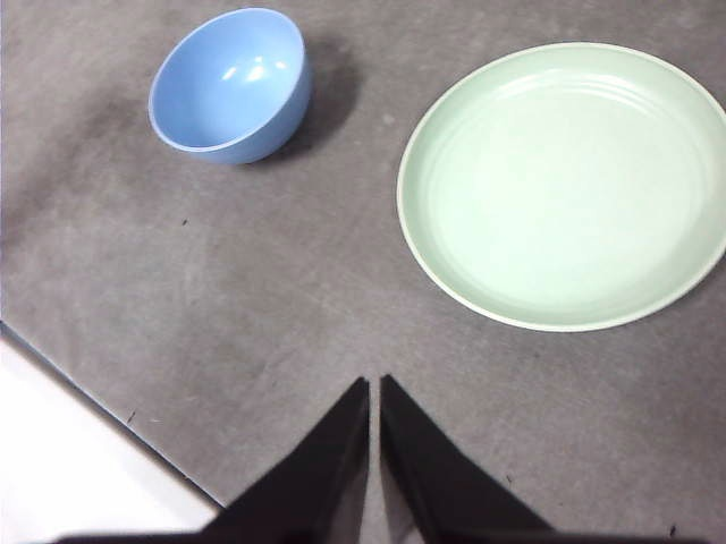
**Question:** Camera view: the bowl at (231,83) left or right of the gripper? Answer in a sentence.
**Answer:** Pretty sure it's left.

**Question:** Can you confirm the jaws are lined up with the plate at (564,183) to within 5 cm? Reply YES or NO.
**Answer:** NO

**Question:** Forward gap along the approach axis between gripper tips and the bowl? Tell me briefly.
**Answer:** Close to 37.3 cm.

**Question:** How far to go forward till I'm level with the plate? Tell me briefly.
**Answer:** About 22.6 cm.

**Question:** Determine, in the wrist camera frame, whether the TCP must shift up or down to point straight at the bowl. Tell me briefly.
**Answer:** Up in the wrist-cam view.

